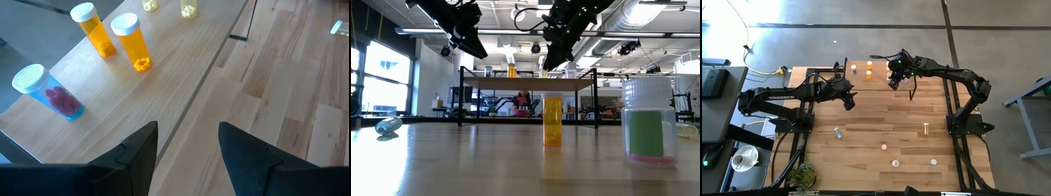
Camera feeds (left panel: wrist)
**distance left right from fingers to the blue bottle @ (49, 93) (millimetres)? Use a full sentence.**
For the fingers to line up with the blue bottle @ (49, 93), the hand should shift 120 mm to the left.

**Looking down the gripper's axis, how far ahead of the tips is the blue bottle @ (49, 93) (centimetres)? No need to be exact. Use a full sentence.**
To be level with the blue bottle @ (49, 93), the gripper must still advance 5 cm.

